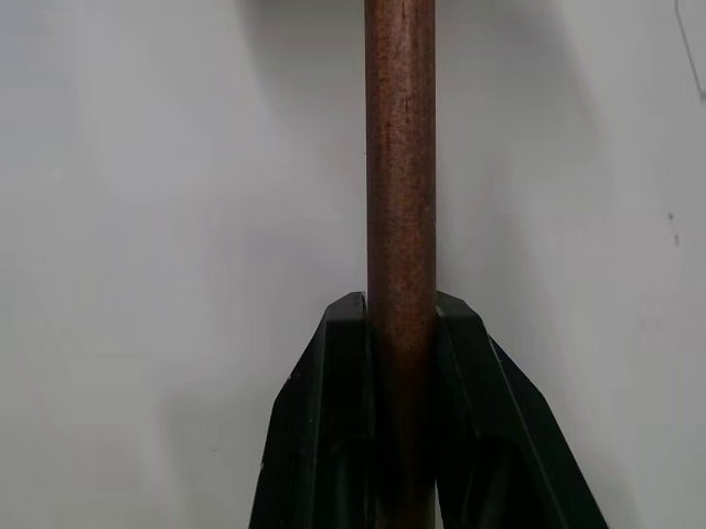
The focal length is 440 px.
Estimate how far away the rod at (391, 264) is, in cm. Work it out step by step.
Real size ≈ 1.2 cm
Opposite edges: (367, 264), (436, 264)
Size in the image = 436 - 367 = 69 px
Depth = focal length * real size / size in the image = 440 * 1.2 / 69 = 7.7 cm
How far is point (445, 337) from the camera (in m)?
0.07
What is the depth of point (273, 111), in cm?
11.3
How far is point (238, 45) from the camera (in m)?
0.12
